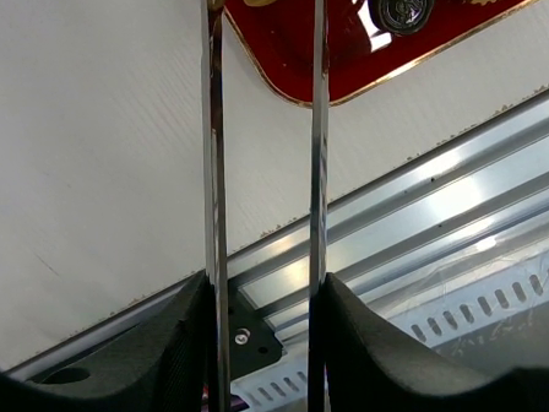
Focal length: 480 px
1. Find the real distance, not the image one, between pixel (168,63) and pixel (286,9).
~6.2 cm
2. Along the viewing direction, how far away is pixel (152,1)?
~22.3 cm
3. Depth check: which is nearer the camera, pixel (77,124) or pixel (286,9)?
Pixel (286,9)
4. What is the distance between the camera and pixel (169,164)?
~26.3 cm
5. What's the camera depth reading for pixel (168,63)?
~23.6 cm
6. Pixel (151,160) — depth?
~26.2 cm
